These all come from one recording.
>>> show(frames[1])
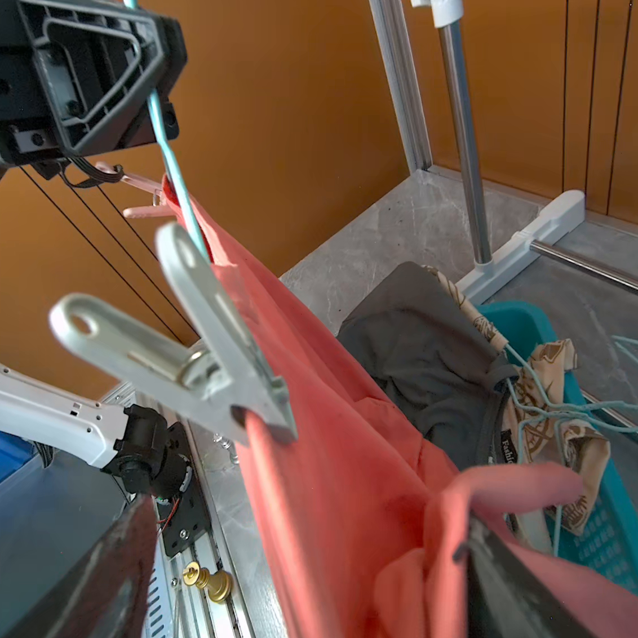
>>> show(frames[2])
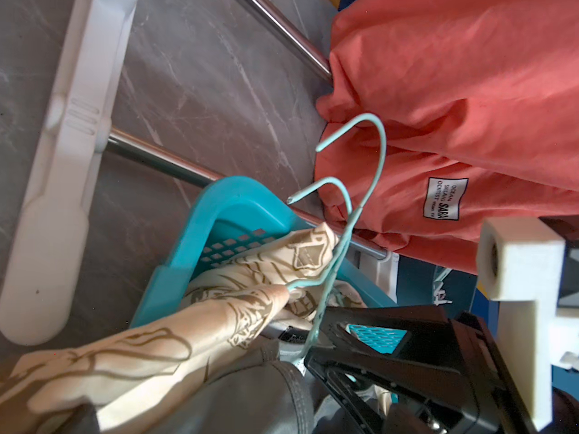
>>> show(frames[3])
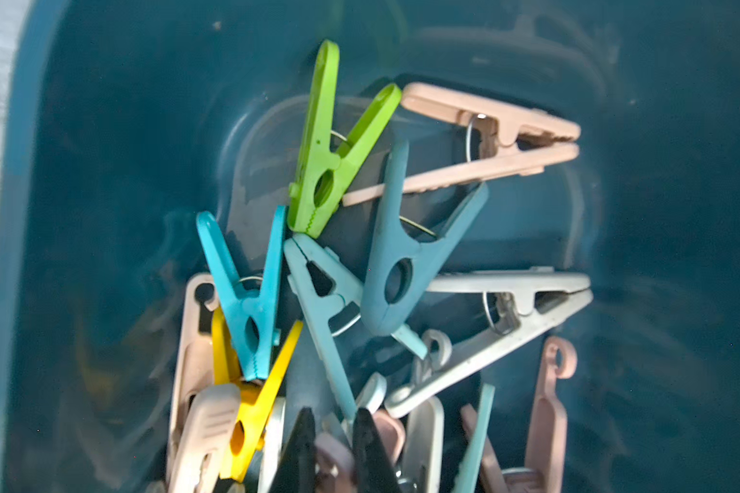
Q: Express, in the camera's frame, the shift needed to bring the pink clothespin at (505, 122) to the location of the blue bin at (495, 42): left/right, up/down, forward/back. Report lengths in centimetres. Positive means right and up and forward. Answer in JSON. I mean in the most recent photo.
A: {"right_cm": -0.5, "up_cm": 2.2, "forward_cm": -0.4}
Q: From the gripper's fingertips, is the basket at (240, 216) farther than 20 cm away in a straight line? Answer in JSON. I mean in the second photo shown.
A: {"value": false}
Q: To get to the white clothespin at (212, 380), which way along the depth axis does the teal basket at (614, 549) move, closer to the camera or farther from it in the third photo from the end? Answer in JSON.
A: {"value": "closer"}
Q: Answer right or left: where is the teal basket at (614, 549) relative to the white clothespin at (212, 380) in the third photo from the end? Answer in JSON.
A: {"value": "right"}
